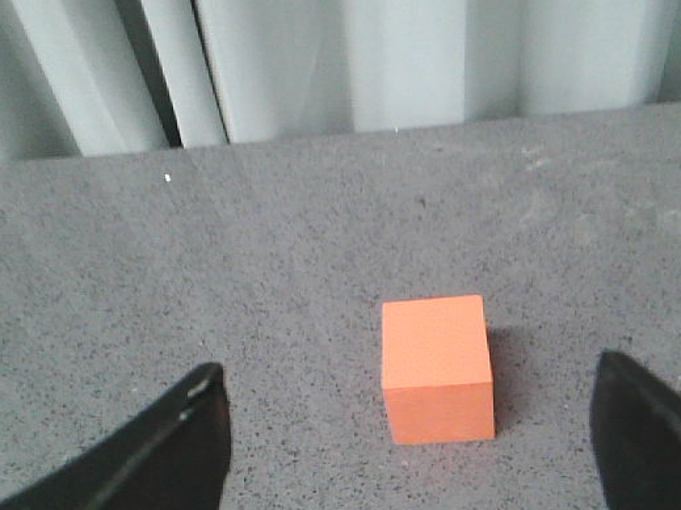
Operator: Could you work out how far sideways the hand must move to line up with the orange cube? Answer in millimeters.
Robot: Right by 11 millimetres.
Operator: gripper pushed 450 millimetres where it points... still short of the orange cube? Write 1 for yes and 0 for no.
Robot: 0
